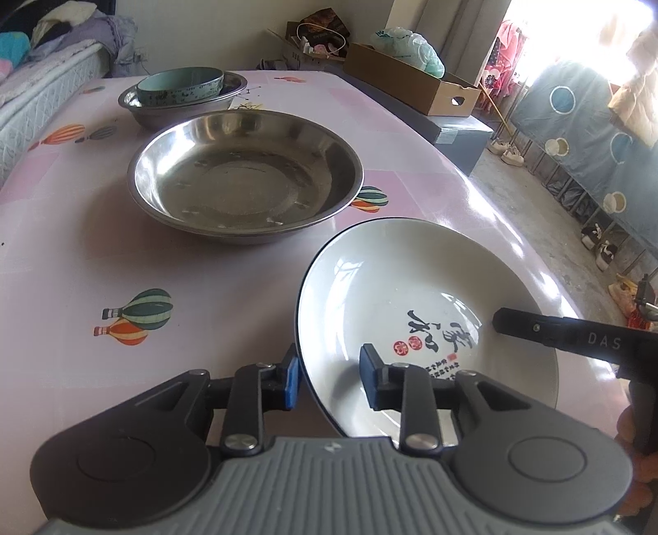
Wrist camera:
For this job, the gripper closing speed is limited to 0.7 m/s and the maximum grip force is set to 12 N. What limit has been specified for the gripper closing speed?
The gripper closing speed is limited to 0.7 m/s.
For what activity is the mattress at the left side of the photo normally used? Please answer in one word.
Sleeping
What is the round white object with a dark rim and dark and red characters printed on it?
It is a white dish with a dark rim.
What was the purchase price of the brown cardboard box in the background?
The price of the cardboard box cannot be determined from the photo.
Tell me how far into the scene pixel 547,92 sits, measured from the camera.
Looks like 145.1 cm.
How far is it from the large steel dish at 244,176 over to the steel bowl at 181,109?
That's roughly 12.1 cm.
